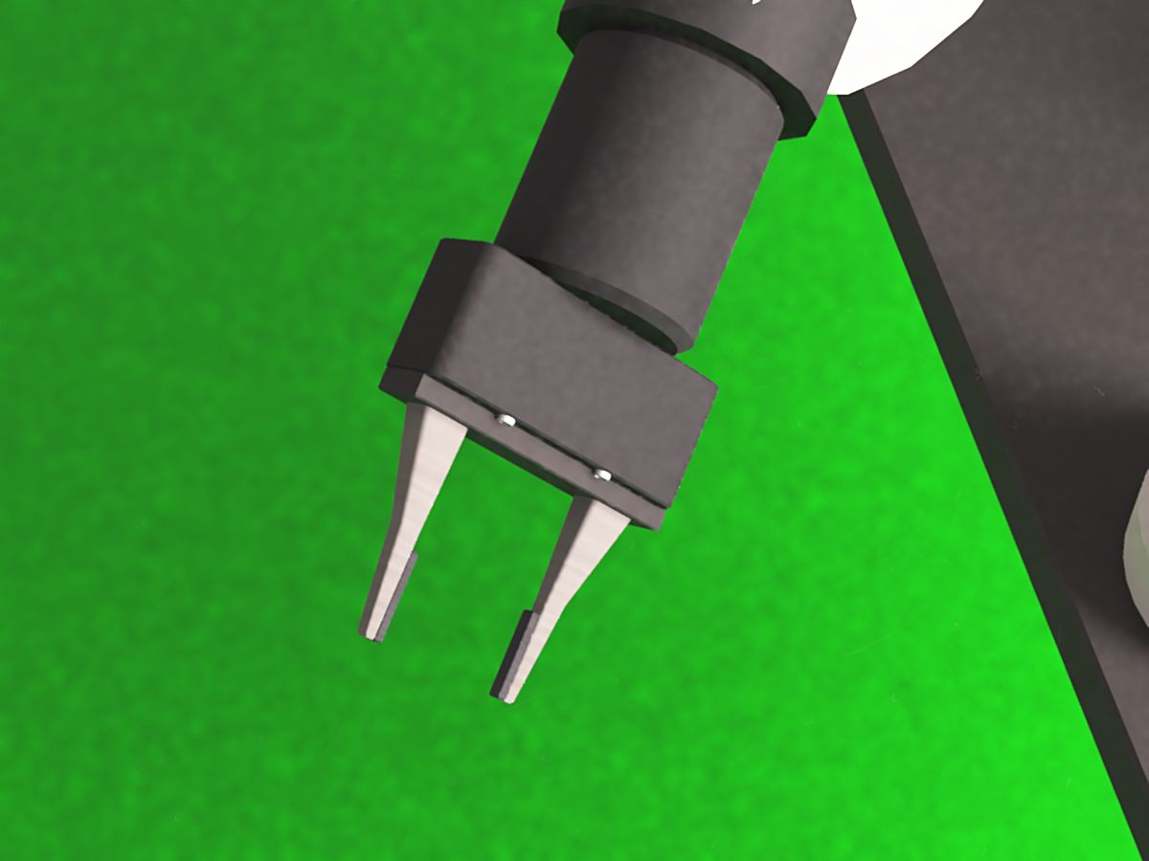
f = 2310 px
**Where along the depth axis is pixel x=988, y=770, counting from the camera?**
Approximately 1.90 metres.

**Where along the depth axis is pixel x=622, y=503, counting from the camera?**
Approximately 0.58 metres.

**Where along the depth axis is pixel x=340, y=426, counting from the camera?**
Approximately 2.11 metres.

**Where along the depth axis is pixel x=1133, y=539, counting from the camera?**
Approximately 0.86 metres.

**Where along the depth axis is pixel x=93, y=501, counting from the camera?**
Approximately 2.05 metres.

**Where along the depth axis is pixel x=379, y=370, counting from the camera?**
Approximately 2.15 metres.

